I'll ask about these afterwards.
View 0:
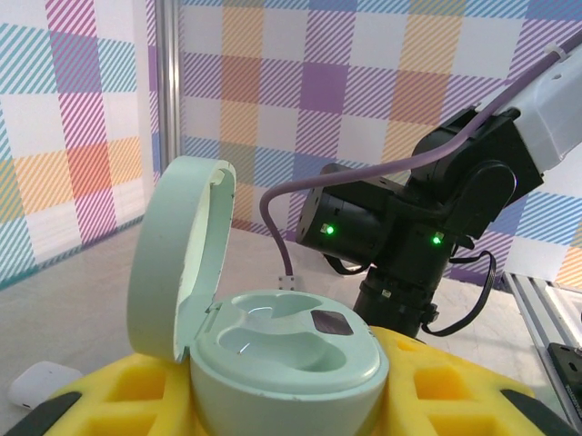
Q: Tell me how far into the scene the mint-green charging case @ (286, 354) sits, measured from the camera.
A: 6.7 centimeters from the camera.
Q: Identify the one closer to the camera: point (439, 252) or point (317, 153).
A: The nearer one is point (439, 252).
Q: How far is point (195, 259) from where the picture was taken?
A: 9.6 centimeters.
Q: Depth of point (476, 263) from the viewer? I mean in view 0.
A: 69.0 centimeters, roughly.
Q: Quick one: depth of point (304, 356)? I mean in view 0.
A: Point (304, 356) sits about 6.7 centimeters away.
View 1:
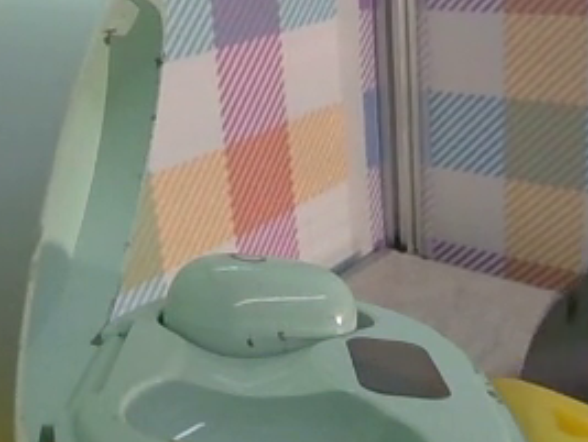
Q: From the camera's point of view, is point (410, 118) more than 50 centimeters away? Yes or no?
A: yes
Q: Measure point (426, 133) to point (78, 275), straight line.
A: About 88.8 centimeters apart.
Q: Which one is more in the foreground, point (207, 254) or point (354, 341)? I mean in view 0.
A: Should be point (354, 341).
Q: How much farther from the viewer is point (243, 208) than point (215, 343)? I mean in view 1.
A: Looks like 73.2 centimeters.
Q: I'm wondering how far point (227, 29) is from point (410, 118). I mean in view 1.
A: Around 27.4 centimeters, point to point.
